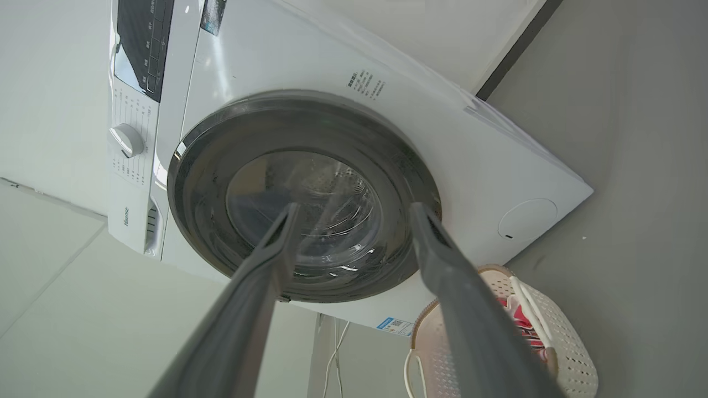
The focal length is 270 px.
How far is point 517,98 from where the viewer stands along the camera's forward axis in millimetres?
826

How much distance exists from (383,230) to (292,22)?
36.7cm

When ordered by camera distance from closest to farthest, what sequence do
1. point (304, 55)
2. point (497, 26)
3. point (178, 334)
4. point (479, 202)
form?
point (304, 55)
point (479, 202)
point (497, 26)
point (178, 334)

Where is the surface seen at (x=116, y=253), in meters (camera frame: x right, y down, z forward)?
(-1.087, 0.273, 1.226)

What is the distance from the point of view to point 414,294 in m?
0.68

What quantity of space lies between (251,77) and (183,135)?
158 millimetres

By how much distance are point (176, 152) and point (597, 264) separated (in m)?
0.73

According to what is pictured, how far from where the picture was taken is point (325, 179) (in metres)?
0.53

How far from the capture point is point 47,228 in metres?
1.15

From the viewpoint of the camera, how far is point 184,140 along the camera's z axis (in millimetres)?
396

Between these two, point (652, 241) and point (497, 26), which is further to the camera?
point (497, 26)

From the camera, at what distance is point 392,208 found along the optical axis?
47.7cm

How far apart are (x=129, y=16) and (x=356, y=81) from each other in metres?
0.31

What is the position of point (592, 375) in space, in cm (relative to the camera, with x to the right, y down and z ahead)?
(35.9, 26.9, 38.0)

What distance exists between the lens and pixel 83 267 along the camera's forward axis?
112.3cm

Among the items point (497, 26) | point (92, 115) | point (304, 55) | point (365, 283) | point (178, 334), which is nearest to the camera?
point (304, 55)

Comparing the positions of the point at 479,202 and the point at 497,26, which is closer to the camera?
the point at 479,202

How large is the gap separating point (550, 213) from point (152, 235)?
814 mm

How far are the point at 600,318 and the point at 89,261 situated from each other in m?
1.72

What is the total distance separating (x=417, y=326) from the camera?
61.4 cm

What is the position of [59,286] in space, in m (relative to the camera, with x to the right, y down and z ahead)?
(-1.176, 0.372, 1.033)

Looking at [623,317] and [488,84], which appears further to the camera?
[488,84]

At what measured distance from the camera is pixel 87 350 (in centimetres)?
95.5
